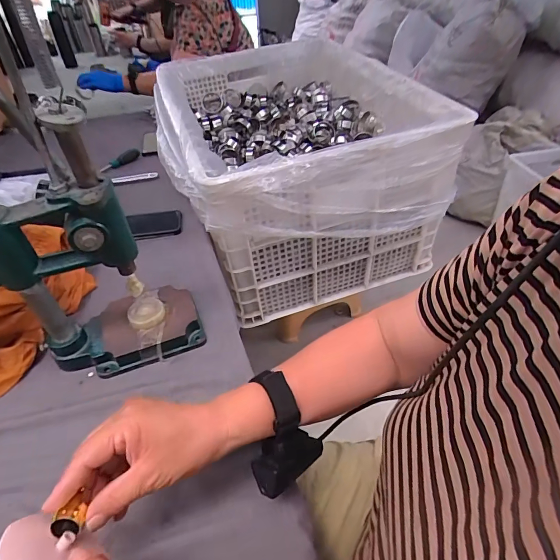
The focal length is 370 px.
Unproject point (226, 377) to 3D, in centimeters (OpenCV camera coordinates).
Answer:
(-7.3, 13.3, 50.7)

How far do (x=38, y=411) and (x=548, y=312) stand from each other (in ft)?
1.82

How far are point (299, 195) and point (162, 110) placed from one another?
46.3 centimetres

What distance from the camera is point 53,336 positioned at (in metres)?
0.50

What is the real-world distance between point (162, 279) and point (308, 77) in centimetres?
103.6

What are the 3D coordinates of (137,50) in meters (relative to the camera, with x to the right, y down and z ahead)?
(-0.806, -1.293, 2.105)

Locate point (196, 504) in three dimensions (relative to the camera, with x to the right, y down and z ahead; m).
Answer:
(-0.088, 0.237, 0.394)

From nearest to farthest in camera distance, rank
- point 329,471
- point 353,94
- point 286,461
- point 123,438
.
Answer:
1. point 123,438
2. point 286,461
3. point 329,471
4. point 353,94

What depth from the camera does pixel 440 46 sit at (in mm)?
2294

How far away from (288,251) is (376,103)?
0.57 metres

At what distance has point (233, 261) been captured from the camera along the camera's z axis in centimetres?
79.8

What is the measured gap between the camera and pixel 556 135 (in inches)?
72.50

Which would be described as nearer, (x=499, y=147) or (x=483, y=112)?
(x=499, y=147)

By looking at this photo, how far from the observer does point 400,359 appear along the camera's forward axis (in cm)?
39.1

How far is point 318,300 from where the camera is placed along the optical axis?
0.97 meters

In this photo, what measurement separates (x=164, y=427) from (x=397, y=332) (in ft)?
0.79

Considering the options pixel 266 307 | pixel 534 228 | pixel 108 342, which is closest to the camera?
pixel 534 228

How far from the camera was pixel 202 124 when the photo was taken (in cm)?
118.7

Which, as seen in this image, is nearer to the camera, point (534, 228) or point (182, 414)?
point (534, 228)

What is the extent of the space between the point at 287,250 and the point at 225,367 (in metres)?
0.37

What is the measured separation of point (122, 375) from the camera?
51.3 cm

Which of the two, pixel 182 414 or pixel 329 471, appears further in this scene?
pixel 329 471

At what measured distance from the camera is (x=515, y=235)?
10.58 inches
